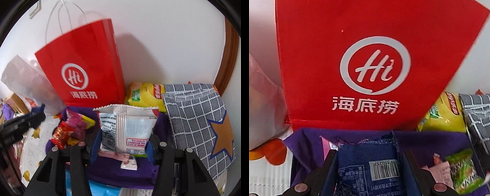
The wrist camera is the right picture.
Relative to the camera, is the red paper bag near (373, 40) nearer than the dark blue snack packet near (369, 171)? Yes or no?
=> no
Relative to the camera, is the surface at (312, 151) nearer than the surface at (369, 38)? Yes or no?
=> no
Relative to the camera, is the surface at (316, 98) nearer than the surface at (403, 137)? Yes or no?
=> yes
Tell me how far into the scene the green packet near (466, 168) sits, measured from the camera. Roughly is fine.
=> 245 mm
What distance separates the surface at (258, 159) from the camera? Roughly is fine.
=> 230 mm
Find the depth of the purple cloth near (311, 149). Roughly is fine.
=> 255 mm
